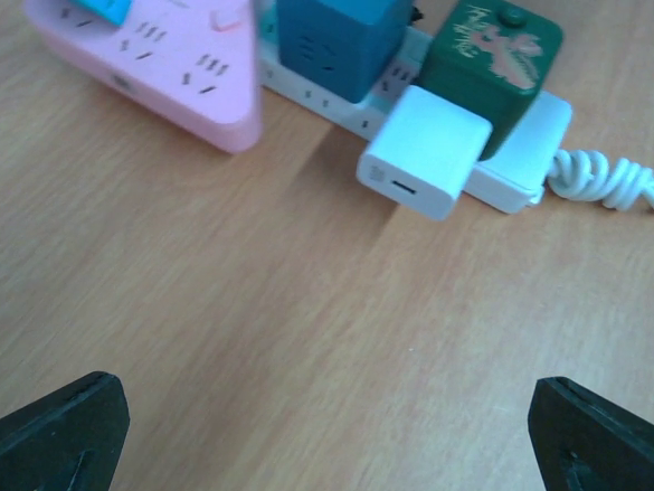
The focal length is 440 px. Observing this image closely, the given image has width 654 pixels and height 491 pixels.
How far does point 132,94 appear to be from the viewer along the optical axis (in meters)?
0.244

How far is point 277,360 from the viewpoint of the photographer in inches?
9.12

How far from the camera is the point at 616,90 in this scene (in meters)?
0.323

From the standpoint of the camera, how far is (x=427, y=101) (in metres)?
0.220

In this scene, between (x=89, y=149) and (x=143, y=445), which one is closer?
(x=143, y=445)

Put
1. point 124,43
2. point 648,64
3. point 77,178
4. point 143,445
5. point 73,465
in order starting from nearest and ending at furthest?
point 73,465
point 143,445
point 124,43
point 77,178
point 648,64

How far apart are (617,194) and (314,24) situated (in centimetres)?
20.4

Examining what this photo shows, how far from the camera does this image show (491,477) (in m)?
0.218

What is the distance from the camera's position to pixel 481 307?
0.251 meters

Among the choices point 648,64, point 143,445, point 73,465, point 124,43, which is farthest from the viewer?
point 648,64

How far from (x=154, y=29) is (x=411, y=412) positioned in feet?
0.813

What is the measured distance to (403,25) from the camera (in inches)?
9.87

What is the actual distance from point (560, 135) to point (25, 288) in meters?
0.321

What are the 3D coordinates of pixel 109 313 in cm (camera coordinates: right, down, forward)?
(-11.7, 3.7, 23.4)

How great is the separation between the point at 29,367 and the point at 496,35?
28.5cm

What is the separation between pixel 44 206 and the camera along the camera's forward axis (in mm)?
254

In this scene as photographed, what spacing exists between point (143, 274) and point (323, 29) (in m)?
0.163

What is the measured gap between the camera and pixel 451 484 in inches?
8.47

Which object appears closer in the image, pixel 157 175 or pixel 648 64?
pixel 157 175

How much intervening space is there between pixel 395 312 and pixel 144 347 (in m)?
0.136

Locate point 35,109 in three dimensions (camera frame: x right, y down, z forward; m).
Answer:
(-0.188, -0.088, 0.279)

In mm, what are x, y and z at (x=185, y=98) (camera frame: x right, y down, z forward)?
(-74, -76, 226)

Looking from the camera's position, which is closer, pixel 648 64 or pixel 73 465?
pixel 73 465
